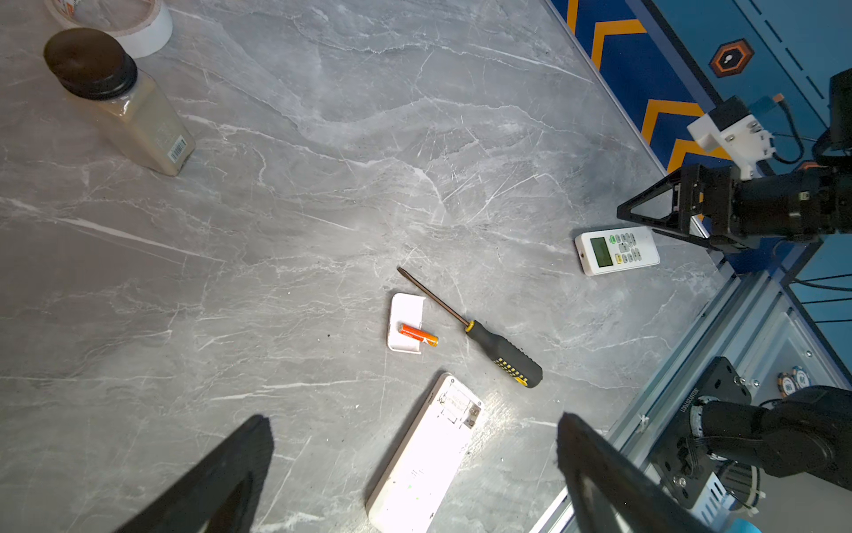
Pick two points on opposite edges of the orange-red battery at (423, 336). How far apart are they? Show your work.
Actual size ≈ 4.4 cm
Edge pixels: (399, 327), (437, 342)
Size in the image = √((437 − 399)² + (342 − 327)²) = 41 px
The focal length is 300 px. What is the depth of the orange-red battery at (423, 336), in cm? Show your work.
Depth = focal length × actual size / size in the image = 300 × 4.4 / 41 = 32.2 cm
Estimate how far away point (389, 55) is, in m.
0.399
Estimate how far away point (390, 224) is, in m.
0.343
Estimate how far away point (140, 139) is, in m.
0.237
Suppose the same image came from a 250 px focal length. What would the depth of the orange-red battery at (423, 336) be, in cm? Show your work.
Depth = focal length × actual size / size in the image = 250 × 4.4 / 41 = 26.8 cm
